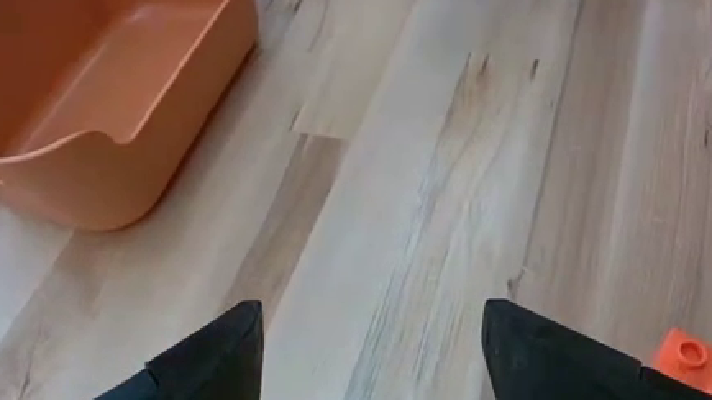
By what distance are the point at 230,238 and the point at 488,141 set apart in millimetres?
140

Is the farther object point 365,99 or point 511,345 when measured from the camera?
point 365,99

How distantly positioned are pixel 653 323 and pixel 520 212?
0.071m

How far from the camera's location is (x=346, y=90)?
314 millimetres

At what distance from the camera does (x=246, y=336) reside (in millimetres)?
86

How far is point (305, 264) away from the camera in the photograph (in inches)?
9.89

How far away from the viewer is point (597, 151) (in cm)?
26.4

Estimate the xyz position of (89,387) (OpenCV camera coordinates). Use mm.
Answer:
(-122, 86, 230)

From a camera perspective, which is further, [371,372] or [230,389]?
[371,372]

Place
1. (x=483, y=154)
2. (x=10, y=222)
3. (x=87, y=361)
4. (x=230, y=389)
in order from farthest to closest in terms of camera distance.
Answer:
(x=10, y=222) → (x=483, y=154) → (x=87, y=361) → (x=230, y=389)

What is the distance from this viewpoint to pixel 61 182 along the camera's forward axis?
226 millimetres

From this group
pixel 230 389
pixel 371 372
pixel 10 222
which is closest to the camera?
pixel 230 389

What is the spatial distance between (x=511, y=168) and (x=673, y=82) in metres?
0.097

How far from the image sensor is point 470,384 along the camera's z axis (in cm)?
20.9

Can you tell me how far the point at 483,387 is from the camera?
0.208 metres

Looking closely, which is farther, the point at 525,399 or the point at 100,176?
the point at 100,176

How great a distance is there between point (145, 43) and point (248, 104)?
104 millimetres

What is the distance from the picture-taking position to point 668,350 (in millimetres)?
188

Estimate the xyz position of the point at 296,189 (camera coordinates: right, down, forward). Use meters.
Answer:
(-0.032, -0.005, 0.278)

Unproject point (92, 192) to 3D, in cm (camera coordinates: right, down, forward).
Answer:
(-12.3, -0.3, 24.0)

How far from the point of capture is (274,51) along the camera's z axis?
0.343 m

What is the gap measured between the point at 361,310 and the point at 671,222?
0.140 meters

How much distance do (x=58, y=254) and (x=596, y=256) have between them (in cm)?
26.8
